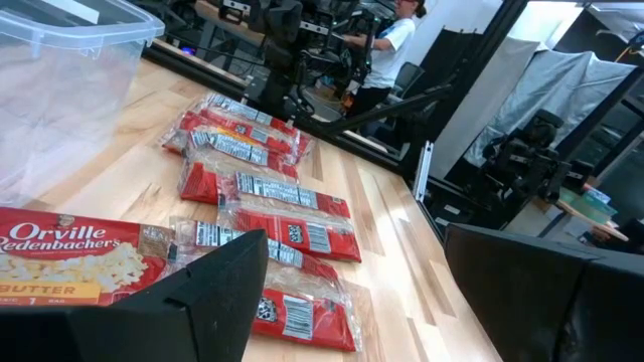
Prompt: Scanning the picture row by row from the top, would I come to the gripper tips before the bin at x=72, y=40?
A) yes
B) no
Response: B)

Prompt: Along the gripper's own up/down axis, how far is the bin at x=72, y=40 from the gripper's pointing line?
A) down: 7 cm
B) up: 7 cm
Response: B)

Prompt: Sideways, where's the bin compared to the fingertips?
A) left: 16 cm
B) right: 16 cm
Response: A)

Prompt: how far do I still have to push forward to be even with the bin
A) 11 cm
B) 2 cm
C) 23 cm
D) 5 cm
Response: A)

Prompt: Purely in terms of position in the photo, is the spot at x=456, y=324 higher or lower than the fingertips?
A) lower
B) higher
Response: A)

